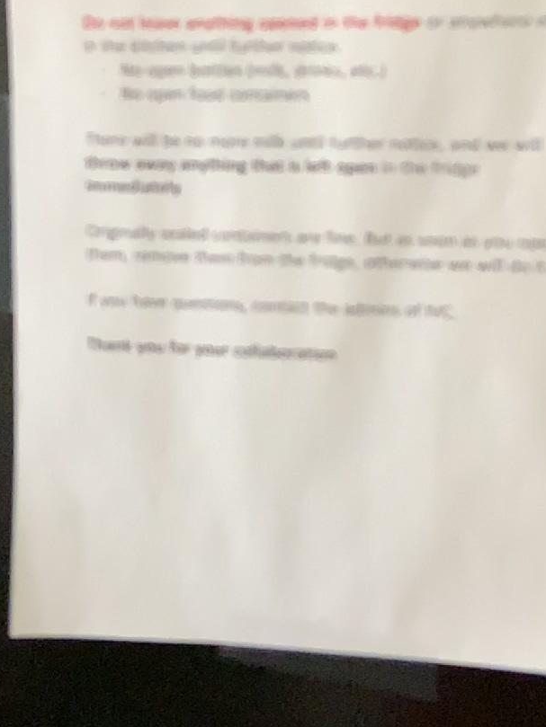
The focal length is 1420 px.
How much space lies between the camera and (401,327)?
46 centimetres

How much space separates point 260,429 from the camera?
18.9 inches

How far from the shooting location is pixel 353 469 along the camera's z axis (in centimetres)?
48

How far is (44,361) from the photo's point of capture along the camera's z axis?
1.60ft

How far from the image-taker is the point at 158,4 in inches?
18.0

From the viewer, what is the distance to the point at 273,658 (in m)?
0.50

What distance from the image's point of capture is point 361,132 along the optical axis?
45 centimetres

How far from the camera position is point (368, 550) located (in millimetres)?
480

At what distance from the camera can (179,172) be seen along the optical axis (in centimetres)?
47
